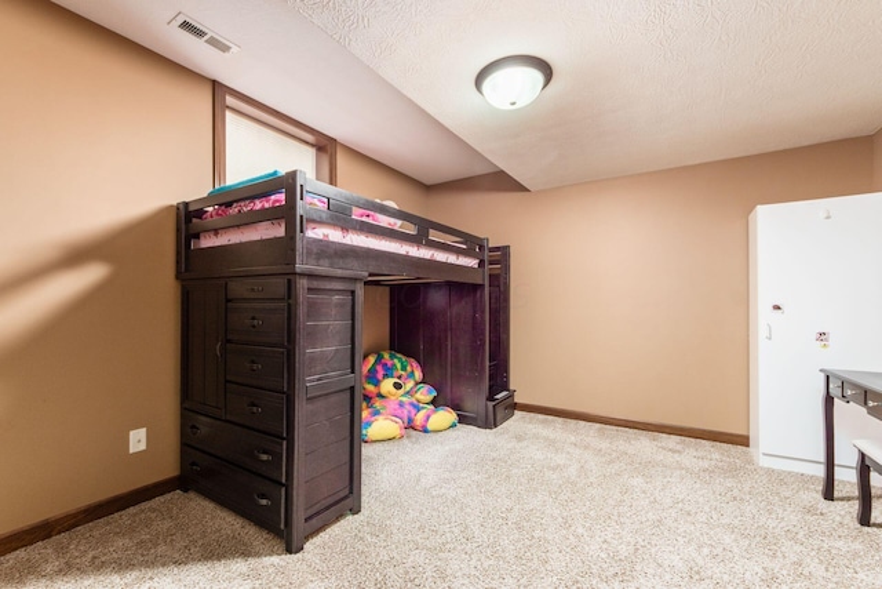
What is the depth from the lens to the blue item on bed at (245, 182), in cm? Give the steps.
Opposite edges: (207, 193), (283, 171)
Actual span across the view ≈ 39.2 cm
Apparent span = sqrt((283 - 207)^2 + (193 - 171)^2) = 79 px
Focal length ≈ 380 px
Depth = focal length * actual span / apparent span = 380 * 39.2 / 79 = 188.6 cm
